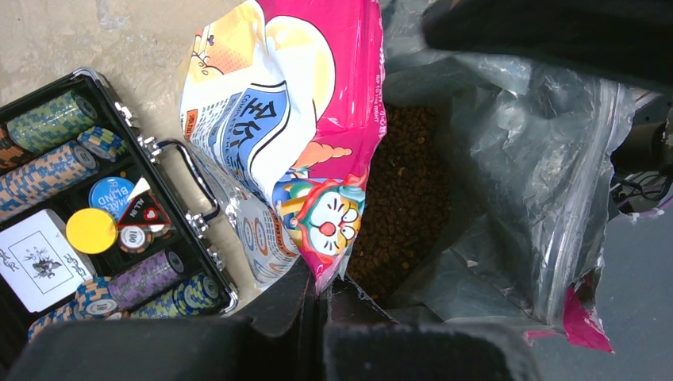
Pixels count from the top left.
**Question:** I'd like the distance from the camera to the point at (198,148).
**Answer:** 18 cm

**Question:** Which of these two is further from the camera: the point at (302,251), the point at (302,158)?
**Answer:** the point at (302,158)

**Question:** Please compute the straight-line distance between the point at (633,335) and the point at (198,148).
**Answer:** 64 cm

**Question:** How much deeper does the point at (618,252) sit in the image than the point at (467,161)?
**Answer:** 24 cm

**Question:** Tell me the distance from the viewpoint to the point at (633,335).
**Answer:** 50 cm

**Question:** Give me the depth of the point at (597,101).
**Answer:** 17 cm

